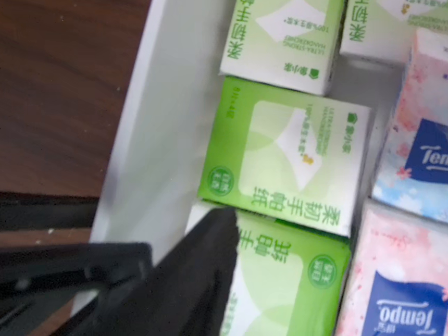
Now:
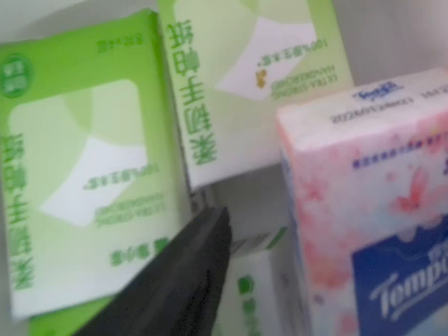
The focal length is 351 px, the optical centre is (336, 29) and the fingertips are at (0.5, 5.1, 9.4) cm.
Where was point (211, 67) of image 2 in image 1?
out of view
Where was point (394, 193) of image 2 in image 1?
out of view
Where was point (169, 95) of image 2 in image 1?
out of view
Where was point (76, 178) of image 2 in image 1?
[281, 13]
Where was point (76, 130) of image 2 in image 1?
out of view
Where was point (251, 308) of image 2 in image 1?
[350, 132]
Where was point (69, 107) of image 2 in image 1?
out of view
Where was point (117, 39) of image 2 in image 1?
out of view
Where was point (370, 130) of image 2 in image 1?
out of view
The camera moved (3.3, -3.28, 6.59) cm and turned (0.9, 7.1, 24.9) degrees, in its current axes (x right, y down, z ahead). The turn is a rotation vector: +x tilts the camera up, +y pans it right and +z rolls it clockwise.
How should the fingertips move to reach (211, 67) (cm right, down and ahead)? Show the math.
In image 1: out of view, so can't triangulate
Depth by eye ≈ 11.1 cm
Right of the camera = (x − centre x) × depth / focal length = (211 − 336) × 11.1 / 351 = -4.0 cm
Down from the camera = (y − centre y) × depth / focal length = (67 − 29) × 11.1 / 351 = 1.2 cm
Offset = (right, down, depth) − fingertips = (-4.0, 1.2, 11.1) − (0.5, 5.1, 9.4) = (-4.5, -3.9, 1.7) cm
If I closed now, would that point be between the fingertips? no
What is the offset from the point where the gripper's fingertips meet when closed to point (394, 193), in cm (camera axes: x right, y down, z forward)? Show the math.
In image 1: out of view, so can't triangulate
Depth by eye ≈ 8.2 cm
Right of the camera ≈ 1.4 cm
Down from the camera ≈ 3.6 cm
Offset = (right, down, depth) − fingertips = (1.4, 3.6, 8.2) − (0.5, 5.1, 9.4) = (0.9, -1.5, -1.2) cm
If I closed now, would that point be between the fingertips? no
